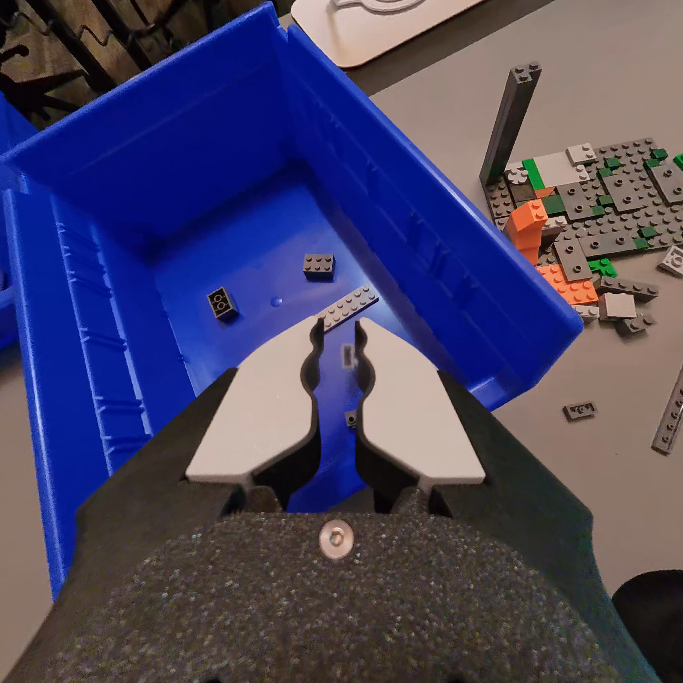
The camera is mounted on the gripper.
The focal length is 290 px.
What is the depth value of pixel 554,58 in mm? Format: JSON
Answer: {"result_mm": 269}
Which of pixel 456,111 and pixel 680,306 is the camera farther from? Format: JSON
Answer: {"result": "pixel 456,111"}
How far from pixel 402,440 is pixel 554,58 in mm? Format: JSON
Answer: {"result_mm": 397}
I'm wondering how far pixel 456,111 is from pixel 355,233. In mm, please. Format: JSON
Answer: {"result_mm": 158}
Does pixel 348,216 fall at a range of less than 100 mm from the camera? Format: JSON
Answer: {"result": false}
